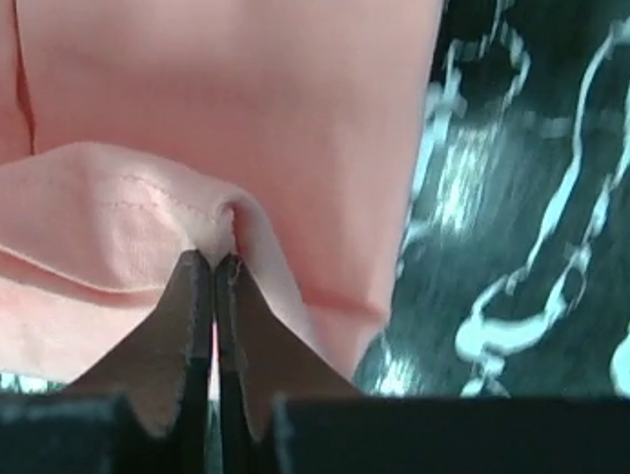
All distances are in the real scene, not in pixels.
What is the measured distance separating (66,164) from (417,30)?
0.282 feet

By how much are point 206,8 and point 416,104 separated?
5.7cm

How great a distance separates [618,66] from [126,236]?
0.116 m

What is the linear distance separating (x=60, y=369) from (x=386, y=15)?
0.142 meters

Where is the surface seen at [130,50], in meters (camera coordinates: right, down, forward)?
(-0.050, -0.051, 0.186)

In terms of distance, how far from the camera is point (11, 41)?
193 millimetres

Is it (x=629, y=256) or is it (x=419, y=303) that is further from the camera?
(x=419, y=303)

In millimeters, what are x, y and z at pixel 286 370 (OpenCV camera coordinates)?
(-4, 16, 89)

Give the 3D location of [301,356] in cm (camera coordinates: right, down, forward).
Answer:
(-0.2, 1.5, 9.4)

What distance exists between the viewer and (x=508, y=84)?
0.173m

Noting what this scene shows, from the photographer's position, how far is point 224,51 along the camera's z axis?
179 mm

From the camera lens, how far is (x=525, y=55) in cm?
16.8

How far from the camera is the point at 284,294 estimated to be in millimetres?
165

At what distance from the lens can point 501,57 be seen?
6.68 inches

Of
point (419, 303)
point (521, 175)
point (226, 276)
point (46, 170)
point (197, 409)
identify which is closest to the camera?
point (197, 409)

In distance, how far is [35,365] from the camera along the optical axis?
21.7 centimetres

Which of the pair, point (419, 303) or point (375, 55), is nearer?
point (375, 55)

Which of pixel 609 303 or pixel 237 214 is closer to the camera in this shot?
pixel 237 214

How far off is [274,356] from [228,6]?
10.9 cm

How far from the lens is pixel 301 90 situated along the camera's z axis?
180mm

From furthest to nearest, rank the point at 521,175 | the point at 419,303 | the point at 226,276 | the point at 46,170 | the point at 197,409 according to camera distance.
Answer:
the point at 419,303
the point at 521,175
the point at 46,170
the point at 226,276
the point at 197,409

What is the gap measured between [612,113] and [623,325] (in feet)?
0.195

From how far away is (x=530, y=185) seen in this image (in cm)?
18.5
